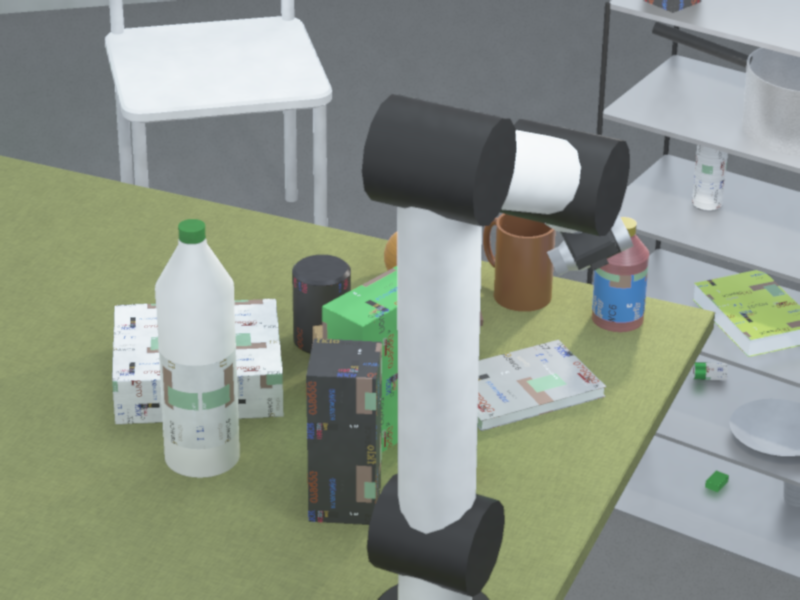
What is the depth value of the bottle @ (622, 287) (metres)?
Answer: 2.71 m
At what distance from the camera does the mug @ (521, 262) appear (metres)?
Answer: 2.75 m
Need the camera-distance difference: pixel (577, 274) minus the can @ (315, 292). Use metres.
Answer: 2.07 m
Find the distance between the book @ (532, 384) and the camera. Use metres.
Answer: 2.61 m
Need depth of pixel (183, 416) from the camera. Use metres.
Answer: 2.43 m
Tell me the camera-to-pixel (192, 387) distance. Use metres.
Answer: 2.40 m
